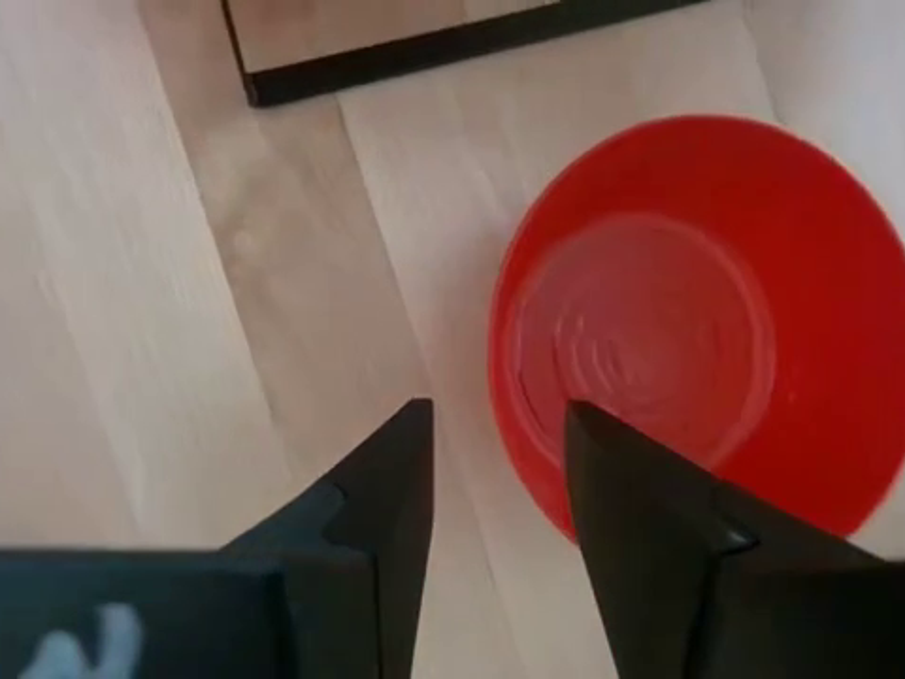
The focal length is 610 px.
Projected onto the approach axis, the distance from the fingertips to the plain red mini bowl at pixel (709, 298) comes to 10 centimeters.
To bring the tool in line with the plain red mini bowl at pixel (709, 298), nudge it right.
